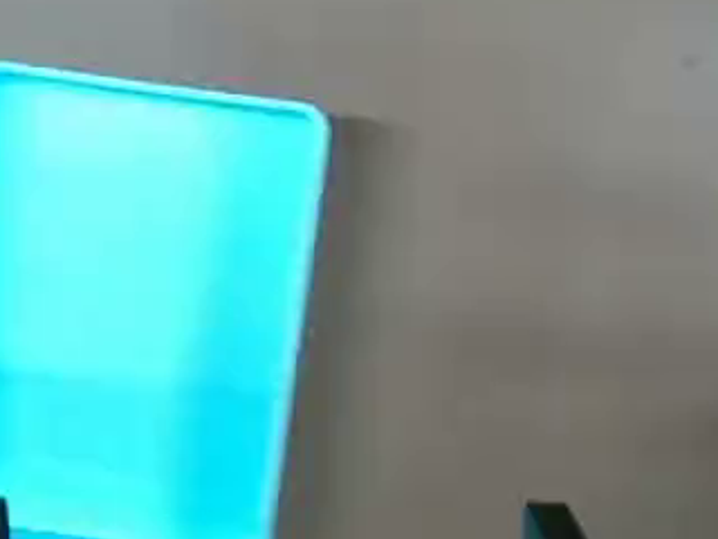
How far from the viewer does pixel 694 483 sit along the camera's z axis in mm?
588

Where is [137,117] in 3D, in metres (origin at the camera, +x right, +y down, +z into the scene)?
(-0.138, -0.094, 0.533)

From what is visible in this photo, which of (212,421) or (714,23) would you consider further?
(212,421)

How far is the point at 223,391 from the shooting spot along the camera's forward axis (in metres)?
0.57

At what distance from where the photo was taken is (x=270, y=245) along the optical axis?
1.804 feet

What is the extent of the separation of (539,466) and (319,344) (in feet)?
0.55

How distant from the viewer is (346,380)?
1.870 ft

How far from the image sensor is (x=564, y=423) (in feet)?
1.90

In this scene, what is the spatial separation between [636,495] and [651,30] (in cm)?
30.0

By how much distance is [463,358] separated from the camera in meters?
0.57

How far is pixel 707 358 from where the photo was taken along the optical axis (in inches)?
22.48

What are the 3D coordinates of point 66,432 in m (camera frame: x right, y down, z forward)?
(-0.195, 0.108, 0.575)

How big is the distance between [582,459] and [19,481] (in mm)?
376

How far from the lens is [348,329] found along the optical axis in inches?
22.18

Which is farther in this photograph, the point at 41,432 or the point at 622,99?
the point at 41,432

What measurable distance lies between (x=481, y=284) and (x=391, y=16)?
176 millimetres

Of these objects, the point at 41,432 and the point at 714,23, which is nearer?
the point at 714,23

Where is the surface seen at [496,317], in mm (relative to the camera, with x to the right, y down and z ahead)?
(88, 30, 563)

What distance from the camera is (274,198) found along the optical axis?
1.784 feet

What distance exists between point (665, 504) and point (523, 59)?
30.7 centimetres

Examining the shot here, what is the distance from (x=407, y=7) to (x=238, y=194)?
15.4 cm
